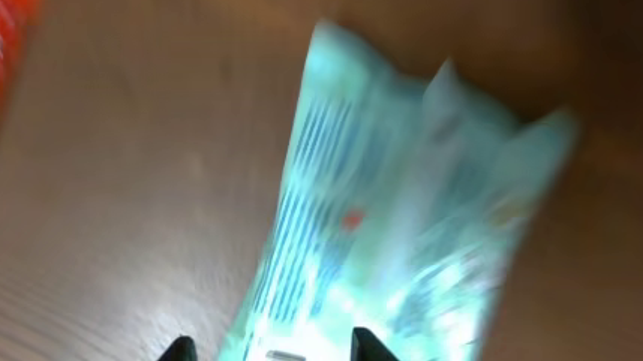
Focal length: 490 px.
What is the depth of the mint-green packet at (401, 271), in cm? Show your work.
Actual span ≈ 7.9 cm
Edge pixels: (273, 229), (494, 302)
Apparent span = sqrt((494 - 273)^2 + (302 - 229)^2) = 233 px
Distance from the camera = focal length * actual span / apparent span = 490 * 7.9 / 233 = 16.6 cm
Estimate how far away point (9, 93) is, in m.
0.189
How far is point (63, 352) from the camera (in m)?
0.193
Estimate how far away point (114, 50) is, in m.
0.181
